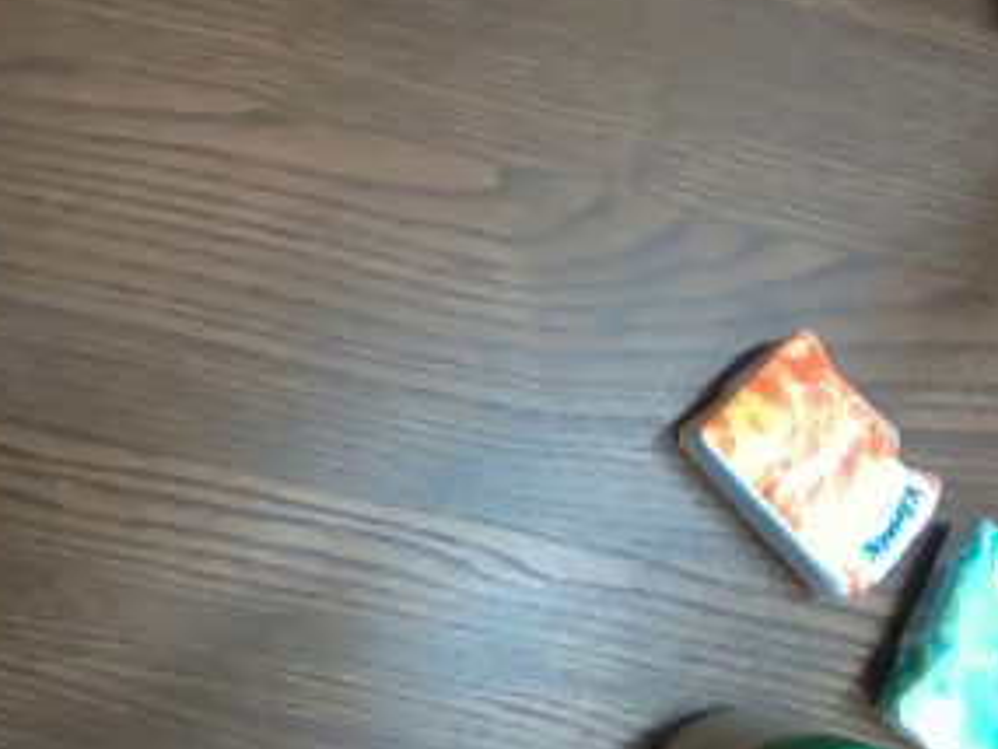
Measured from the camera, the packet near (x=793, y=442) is 36 centimetres away.
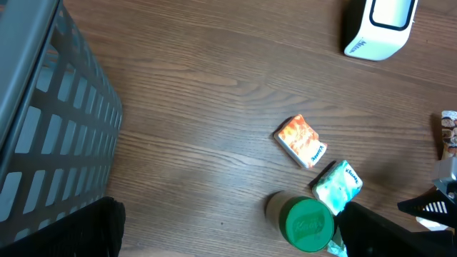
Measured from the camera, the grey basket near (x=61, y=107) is 16 centimetres away.
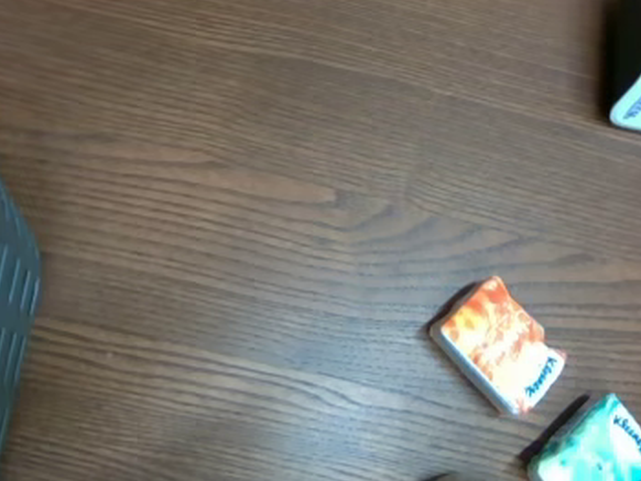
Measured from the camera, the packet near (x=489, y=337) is 37 centimetres away.
